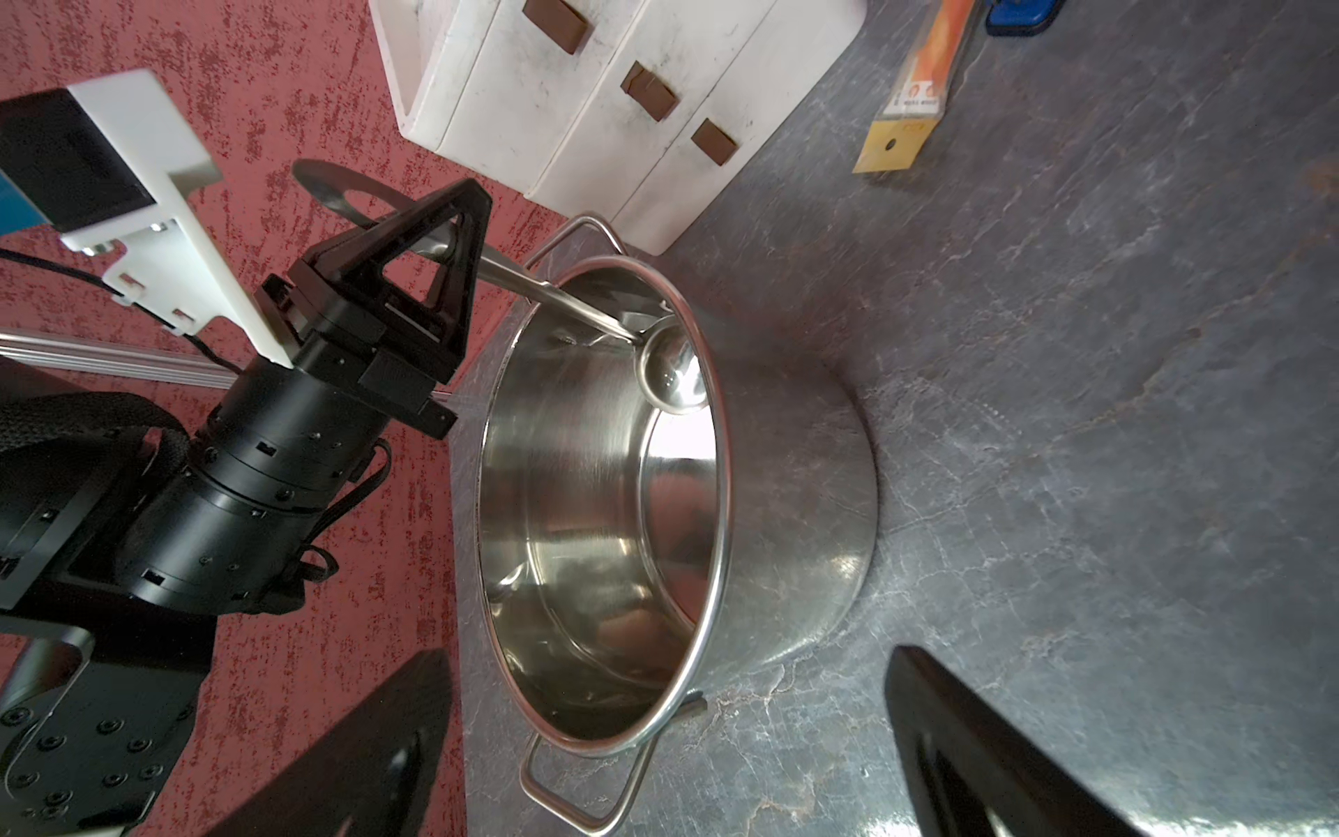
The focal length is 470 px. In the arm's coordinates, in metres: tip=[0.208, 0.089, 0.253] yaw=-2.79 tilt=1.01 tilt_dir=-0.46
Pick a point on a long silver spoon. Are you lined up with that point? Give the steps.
Long silver spoon: pixel (550, 294)
Going straight down, the gripper lands at: (998, 577)
Offset right in the image ≈ -0.174 m
Offset up in the image ≈ 0.155 m
Image right, in the arm's axes = (cos(yaw), sin(yaw)) = (cos(-2.79), sin(-2.79)) = (-0.939, -0.344)
Image up, in the arm's axes = (-sin(yaw), cos(yaw)) = (0.344, -0.939)
Move = offset right × image right + offset up × image up = -0.174 × (-0.939, -0.344) + 0.155 × (0.344, -0.939) = (0.217, -0.086) m
Goal = tip + move = (0.208, 0.089) + (0.217, -0.086) = (0.425, 0.003) m
Length of the move = √(0.217² + (-0.086)²) = 0.233 m
Lined up (within 0.02 m)? 0.233 ≥ 0.02, so no
